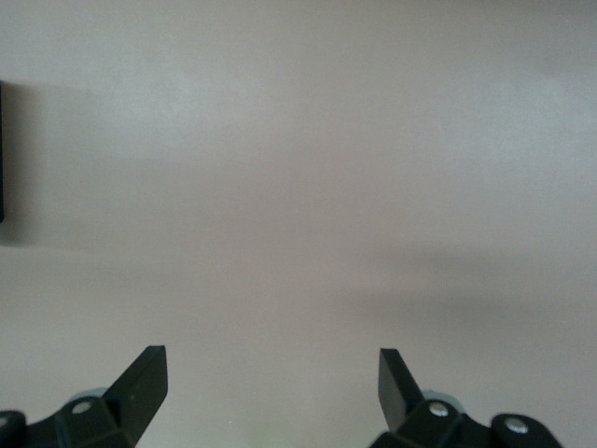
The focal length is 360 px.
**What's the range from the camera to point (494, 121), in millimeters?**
527 millimeters

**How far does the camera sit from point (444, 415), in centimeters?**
10.0 centimeters

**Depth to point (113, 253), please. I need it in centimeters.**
58.2 centimeters

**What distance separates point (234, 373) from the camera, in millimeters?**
616 millimeters

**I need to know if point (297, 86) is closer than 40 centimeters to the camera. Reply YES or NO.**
NO

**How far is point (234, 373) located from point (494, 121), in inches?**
22.7 inches

